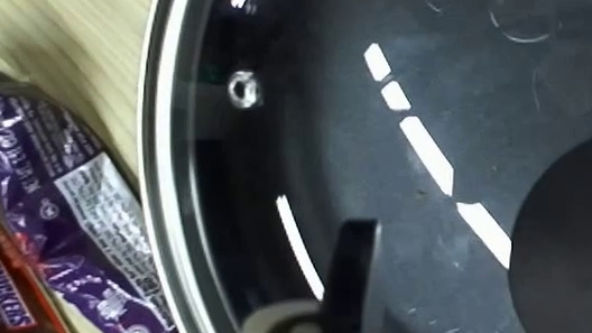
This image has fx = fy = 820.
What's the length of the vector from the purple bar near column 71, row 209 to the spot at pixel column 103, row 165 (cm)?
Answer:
2 centimetres
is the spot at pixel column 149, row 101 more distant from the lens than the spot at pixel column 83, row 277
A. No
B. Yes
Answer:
A.
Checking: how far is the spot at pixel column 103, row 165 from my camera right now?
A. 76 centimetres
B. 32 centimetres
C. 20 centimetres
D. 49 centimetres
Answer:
B.
